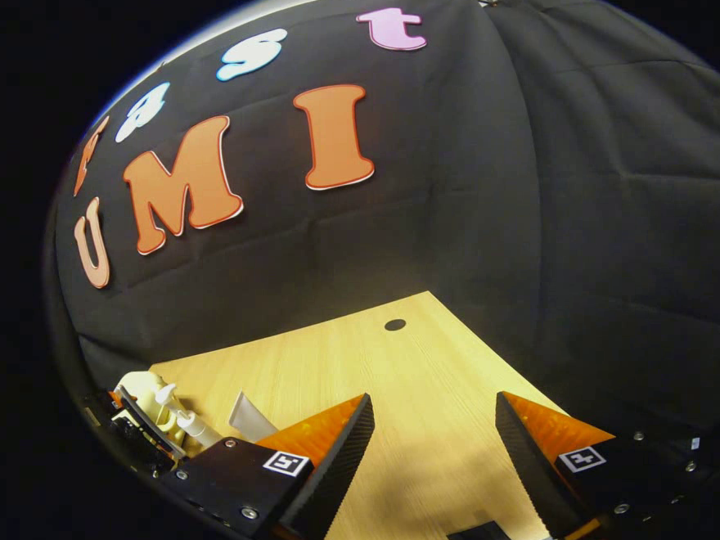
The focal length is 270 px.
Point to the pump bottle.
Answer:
(188, 423)

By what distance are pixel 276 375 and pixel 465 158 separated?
0.764m

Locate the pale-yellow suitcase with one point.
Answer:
(139, 384)

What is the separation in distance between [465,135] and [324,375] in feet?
2.428

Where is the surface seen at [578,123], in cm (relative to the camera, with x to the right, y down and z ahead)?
(44.5, -39.6, 33.9)

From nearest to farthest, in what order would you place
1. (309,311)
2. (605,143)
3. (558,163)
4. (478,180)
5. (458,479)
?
1. (458,479)
2. (605,143)
3. (558,163)
4. (478,180)
5. (309,311)

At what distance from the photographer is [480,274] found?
26.87 inches

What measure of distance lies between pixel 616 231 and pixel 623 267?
0.094 metres

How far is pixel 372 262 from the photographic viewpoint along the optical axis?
702 millimetres

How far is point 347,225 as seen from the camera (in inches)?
25.52

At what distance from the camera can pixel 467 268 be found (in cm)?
71.5

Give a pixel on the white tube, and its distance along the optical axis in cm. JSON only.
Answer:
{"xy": [250, 416], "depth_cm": 23.8}

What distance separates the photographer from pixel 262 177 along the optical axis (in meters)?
0.557

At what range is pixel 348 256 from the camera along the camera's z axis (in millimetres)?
682

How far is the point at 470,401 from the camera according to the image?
0.324 metres

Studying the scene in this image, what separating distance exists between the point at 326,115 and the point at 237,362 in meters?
0.736

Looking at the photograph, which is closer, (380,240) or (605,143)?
(605,143)

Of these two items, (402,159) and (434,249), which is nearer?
(402,159)

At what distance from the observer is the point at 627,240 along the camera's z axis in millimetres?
327

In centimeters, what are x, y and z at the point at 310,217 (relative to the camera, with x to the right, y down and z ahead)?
(-12.4, -14.3, 62.1)
